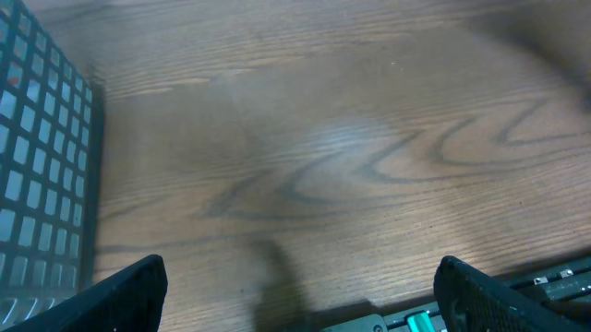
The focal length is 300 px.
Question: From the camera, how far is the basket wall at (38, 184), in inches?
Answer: I'd say 11.4 in.

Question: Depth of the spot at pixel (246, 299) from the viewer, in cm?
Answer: I'd say 34.7 cm.

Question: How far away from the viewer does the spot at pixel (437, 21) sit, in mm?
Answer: Its depth is about 508 mm.

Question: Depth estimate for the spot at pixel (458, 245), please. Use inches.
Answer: Depth: 14.2 in.

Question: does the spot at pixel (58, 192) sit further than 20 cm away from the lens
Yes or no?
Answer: Yes.

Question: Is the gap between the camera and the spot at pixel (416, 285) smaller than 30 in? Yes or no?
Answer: Yes.

